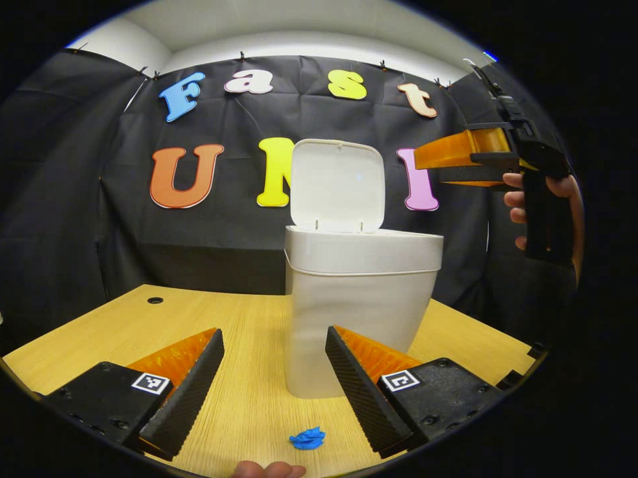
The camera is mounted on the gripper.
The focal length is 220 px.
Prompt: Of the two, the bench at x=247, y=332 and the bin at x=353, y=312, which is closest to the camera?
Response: bin

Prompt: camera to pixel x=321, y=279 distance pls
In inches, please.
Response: 7.8

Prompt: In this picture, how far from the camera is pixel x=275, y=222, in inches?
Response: 28.0

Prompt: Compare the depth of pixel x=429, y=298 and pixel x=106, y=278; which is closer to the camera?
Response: pixel x=429, y=298

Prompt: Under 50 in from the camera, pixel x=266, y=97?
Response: yes

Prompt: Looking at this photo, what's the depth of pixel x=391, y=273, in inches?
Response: 8.2

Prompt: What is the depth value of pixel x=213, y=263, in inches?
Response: 26.0

